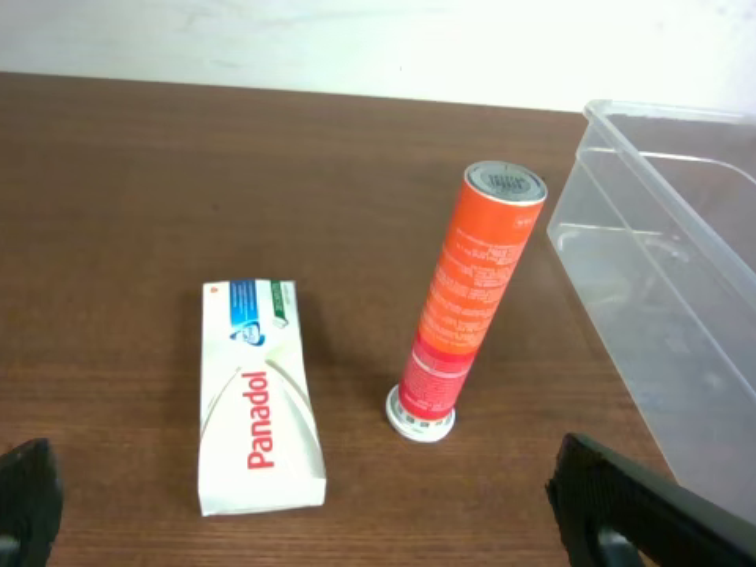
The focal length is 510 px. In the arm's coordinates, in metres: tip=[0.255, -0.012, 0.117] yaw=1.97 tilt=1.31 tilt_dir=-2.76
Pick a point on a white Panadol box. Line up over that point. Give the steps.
White Panadol box: pixel (259, 446)
Where the gripper would land: below the image
Offset right in the image: about -0.012 m
Offset up in the image: about 0.066 m
Image right, in the arm's axes = (cos(yaw), sin(yaw)) = (cos(1.97), sin(1.97)) = (-0.389, 0.921)
Image up, in the arm's axes = (-sin(yaw), cos(yaw)) = (-0.921, -0.389)
Move = offset right * image right + offset up * image up = -0.012 * (-0.389, 0.921) + 0.066 * (-0.921, -0.389) = (-0.056, -0.037) m
New position = tip + move = (0.255, -0.012) + (-0.056, -0.037) = (0.199, -0.049) m
Distance to move = sqrt((-0.056)^2 + (-0.037)^2) = 0.067 m
Already lined up (within 0.02 m)? 0.067 >= 0.02, so no
